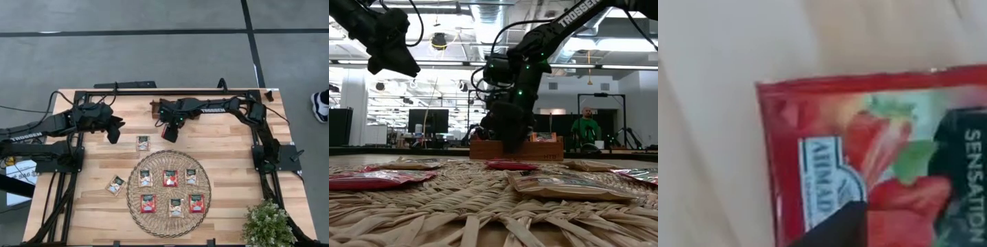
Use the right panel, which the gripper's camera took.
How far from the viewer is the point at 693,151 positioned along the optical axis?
13.6 cm

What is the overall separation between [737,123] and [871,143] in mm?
40

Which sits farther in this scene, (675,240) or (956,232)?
(675,240)

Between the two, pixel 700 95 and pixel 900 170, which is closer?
pixel 900 170

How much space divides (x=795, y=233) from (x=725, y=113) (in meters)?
0.039

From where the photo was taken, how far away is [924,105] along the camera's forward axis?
113 millimetres

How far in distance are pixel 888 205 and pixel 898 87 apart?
30 mm

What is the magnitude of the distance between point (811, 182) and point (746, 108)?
2.9 cm

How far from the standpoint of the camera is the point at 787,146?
12.2 cm

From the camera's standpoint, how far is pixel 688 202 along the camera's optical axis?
137 mm

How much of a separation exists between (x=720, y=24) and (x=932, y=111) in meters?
0.063

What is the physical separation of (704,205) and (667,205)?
11 mm

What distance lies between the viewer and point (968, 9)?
11.8 centimetres

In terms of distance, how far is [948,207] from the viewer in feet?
0.369

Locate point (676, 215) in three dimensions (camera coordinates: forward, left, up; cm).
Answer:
(13.8, 4.0, -2.6)

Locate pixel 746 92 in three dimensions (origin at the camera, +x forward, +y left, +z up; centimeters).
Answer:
(13.2, 2.0, 0.8)

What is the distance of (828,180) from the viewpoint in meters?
0.119

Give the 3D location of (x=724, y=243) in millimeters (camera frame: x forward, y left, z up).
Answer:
(135, 27, -34)

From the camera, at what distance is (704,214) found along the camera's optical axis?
0.136 m

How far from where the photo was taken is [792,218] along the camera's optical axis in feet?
0.402

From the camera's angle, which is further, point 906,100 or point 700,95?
point 700,95
